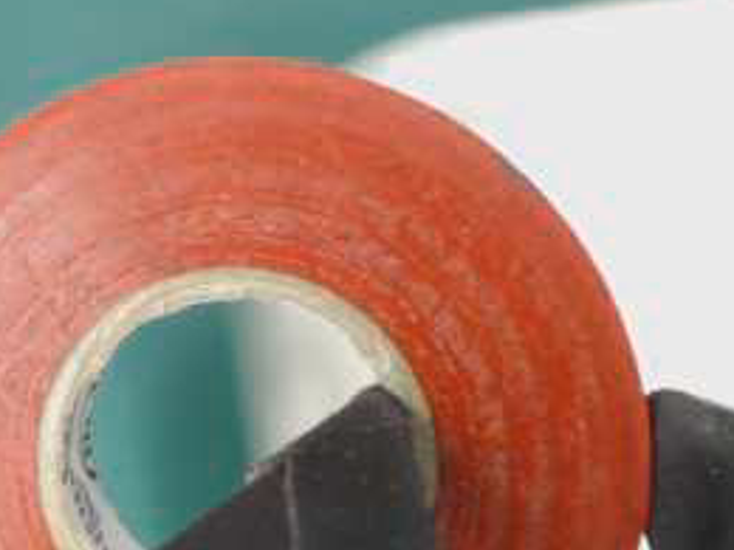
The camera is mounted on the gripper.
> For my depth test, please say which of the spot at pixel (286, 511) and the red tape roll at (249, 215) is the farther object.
red tape roll at (249, 215)
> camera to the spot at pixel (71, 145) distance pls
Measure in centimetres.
15.1
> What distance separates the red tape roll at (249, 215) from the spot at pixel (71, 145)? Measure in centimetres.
1.6
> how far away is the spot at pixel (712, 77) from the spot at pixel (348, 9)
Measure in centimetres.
5.0
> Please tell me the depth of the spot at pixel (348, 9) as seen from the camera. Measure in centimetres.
25.7
